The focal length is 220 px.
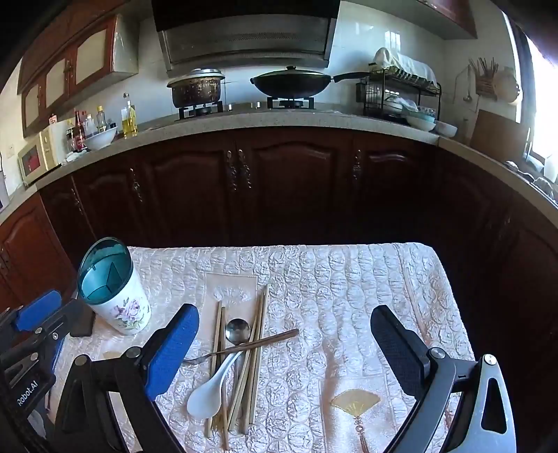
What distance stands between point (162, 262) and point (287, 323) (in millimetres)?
276

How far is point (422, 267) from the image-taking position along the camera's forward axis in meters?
0.38

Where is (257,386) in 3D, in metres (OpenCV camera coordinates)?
(-0.033, 0.192, 0.253)

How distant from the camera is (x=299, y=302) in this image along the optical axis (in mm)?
371

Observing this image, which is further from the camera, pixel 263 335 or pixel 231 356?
pixel 263 335

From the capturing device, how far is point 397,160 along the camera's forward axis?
703mm

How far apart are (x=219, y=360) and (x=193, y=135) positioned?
661mm

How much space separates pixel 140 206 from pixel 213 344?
2.372 feet

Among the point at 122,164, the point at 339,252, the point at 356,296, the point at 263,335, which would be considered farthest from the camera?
the point at 122,164

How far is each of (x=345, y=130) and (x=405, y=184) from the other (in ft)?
1.16

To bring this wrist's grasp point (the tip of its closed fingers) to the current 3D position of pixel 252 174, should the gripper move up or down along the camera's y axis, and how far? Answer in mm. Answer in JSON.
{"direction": "up", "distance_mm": 293}

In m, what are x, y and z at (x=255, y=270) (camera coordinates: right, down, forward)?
(-0.047, 0.042, 0.393)

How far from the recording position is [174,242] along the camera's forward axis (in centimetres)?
86.9

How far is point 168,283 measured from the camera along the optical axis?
38.8cm

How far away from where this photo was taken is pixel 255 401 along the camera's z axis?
23.5cm

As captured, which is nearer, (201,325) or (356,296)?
(201,325)

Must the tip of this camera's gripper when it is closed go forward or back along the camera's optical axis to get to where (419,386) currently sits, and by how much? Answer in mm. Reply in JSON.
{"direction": "back", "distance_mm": 74}

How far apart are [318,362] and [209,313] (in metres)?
0.20

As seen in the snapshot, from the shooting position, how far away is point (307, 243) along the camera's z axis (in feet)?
3.00

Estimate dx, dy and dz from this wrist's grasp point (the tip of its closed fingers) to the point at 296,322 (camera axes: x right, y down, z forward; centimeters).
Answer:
(2.4, 8.7, 21.3)

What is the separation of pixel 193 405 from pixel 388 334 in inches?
11.27

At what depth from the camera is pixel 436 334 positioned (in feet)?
0.91

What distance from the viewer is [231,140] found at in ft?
2.09

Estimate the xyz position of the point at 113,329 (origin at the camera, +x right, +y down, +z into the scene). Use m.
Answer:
(-0.328, 0.159, 0.305)

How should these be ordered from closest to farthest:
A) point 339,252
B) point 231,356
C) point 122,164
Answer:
point 231,356
point 339,252
point 122,164

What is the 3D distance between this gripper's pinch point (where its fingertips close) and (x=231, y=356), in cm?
21.8

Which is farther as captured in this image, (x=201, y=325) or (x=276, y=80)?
(x=276, y=80)
